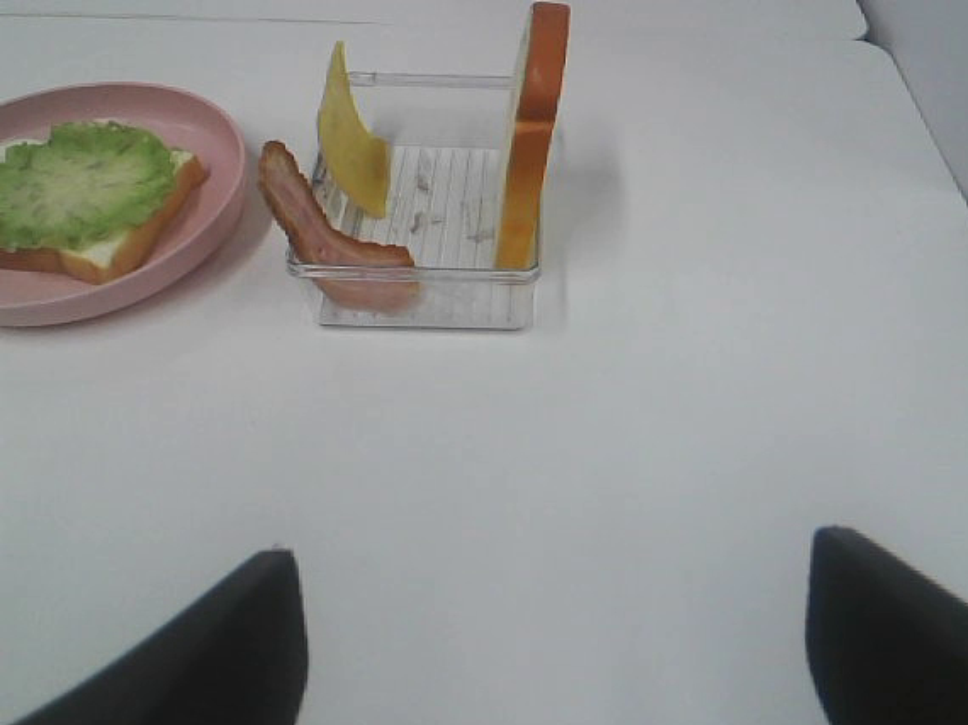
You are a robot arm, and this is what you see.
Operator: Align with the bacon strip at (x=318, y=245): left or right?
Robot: left
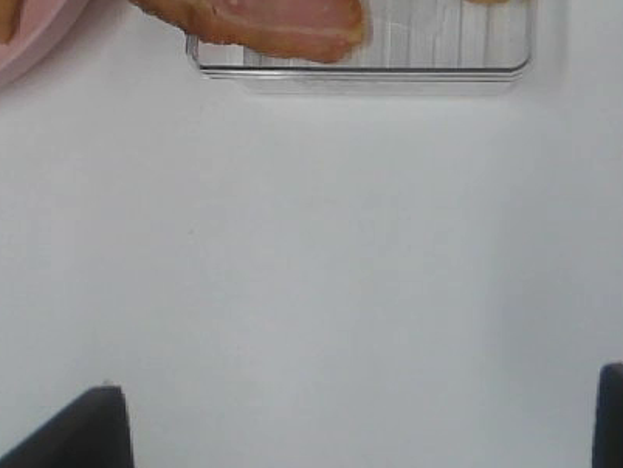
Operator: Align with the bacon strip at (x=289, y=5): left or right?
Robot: left
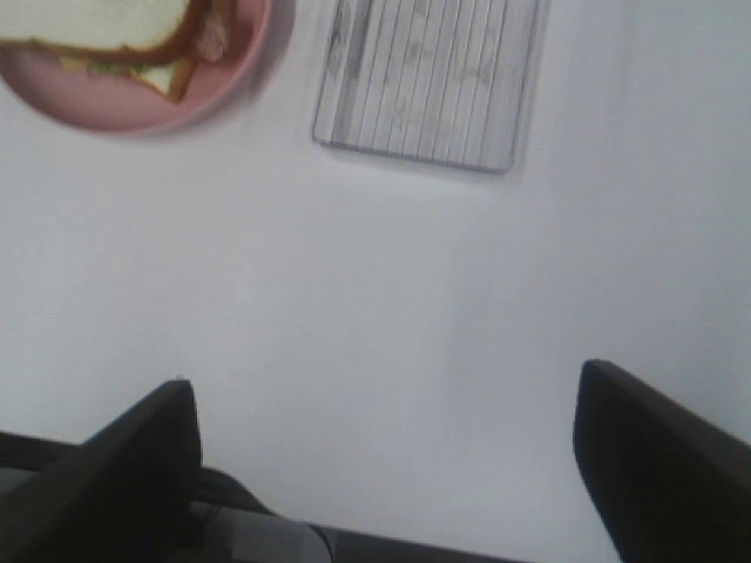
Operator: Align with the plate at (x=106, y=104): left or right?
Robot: left
